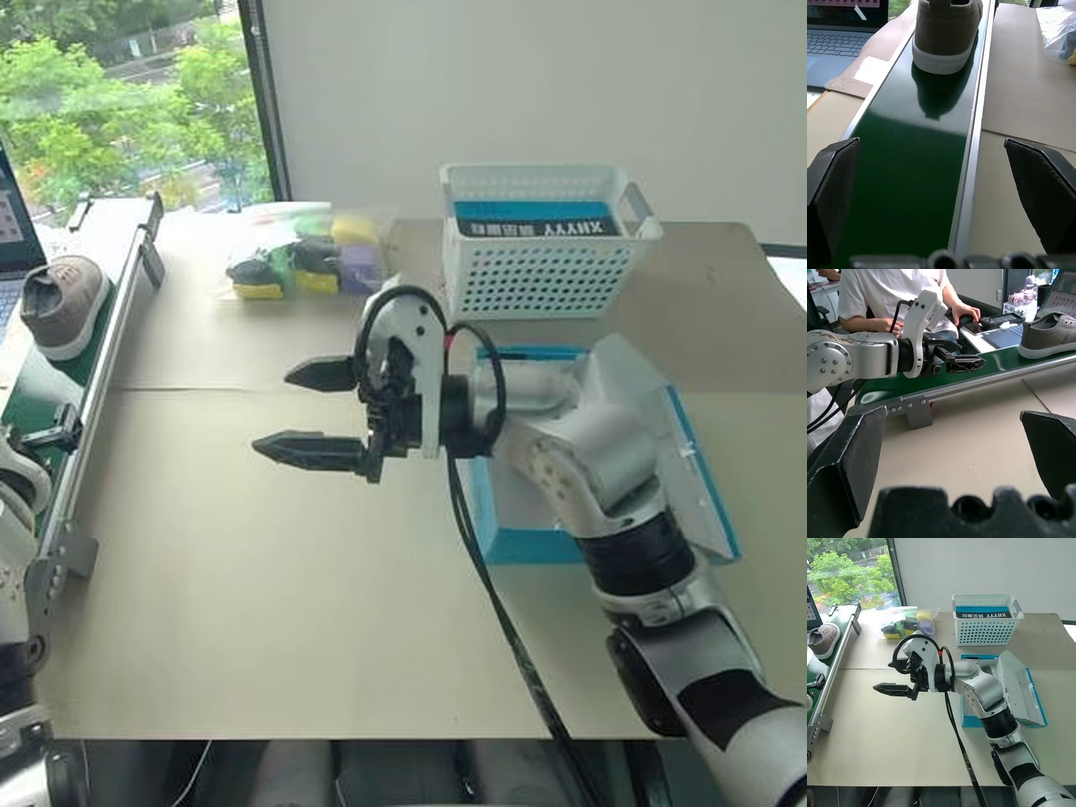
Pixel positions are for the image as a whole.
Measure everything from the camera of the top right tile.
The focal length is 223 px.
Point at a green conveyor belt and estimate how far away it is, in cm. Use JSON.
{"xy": [909, 167], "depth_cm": 15.2}
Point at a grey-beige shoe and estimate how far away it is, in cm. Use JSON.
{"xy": [948, 28], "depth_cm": 19.4}
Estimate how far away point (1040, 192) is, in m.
0.076
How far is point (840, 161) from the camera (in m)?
0.078
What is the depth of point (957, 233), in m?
0.120
